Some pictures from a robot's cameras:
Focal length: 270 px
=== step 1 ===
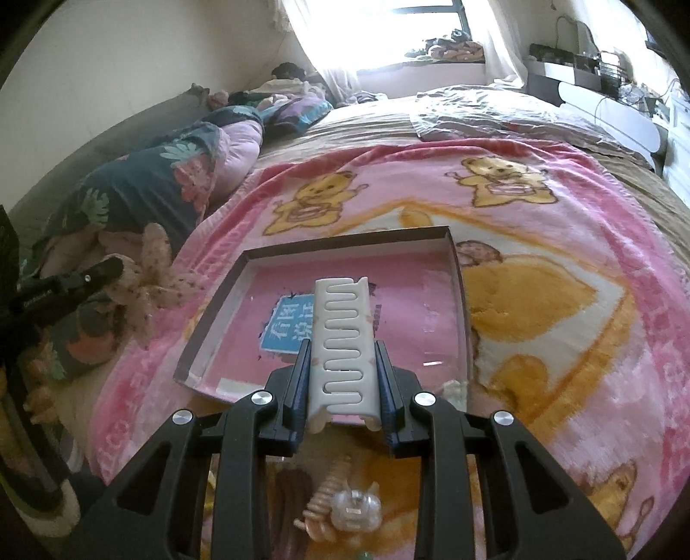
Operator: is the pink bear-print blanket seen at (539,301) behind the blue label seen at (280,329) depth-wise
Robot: nope
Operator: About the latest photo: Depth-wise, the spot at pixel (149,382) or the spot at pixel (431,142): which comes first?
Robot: the spot at pixel (149,382)
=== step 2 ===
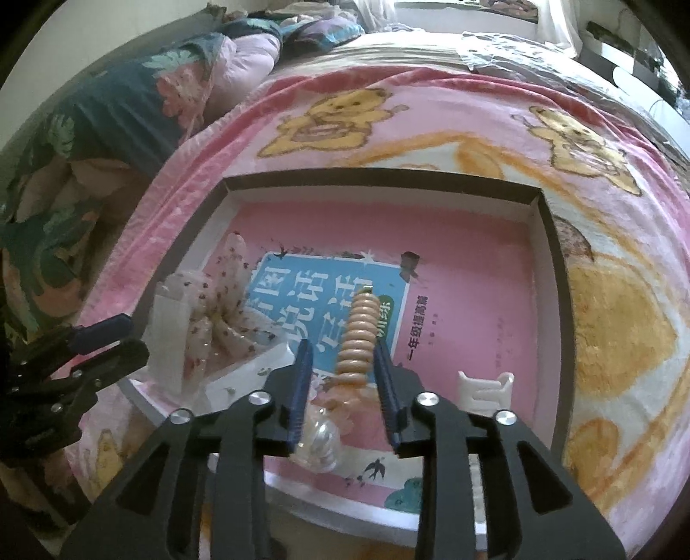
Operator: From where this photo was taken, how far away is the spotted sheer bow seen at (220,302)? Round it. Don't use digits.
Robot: seventeen centimetres
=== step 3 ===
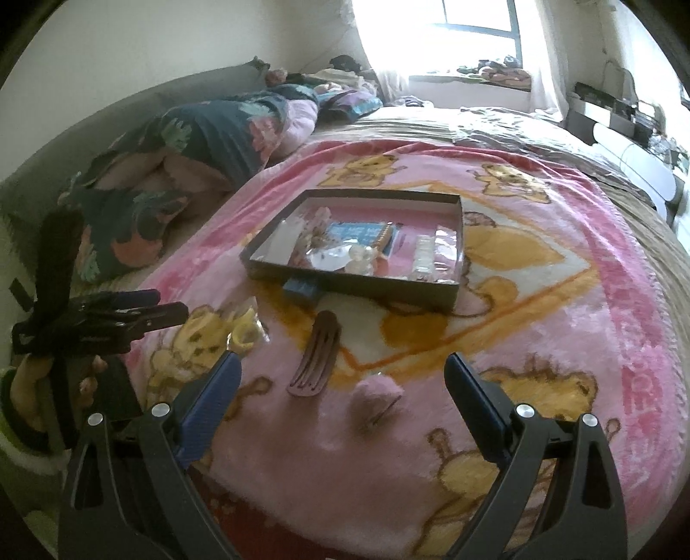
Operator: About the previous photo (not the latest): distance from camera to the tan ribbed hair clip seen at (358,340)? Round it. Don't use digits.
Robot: fourteen centimetres
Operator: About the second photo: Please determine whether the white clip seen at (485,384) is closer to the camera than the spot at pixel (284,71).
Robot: yep
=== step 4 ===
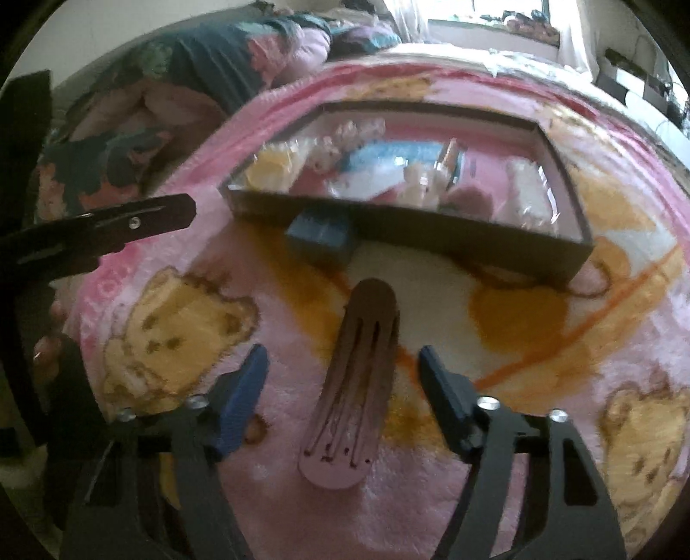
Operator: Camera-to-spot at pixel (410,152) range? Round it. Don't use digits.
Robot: twenty-five centimetres
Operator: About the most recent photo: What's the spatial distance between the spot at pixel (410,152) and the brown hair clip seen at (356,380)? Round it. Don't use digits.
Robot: twenty-three centimetres
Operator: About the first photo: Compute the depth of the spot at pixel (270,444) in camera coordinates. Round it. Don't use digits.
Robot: six centimetres
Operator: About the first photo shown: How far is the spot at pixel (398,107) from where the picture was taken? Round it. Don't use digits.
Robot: one hundred three centimetres
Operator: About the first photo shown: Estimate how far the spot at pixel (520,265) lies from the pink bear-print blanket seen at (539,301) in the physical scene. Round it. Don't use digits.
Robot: six centimetres
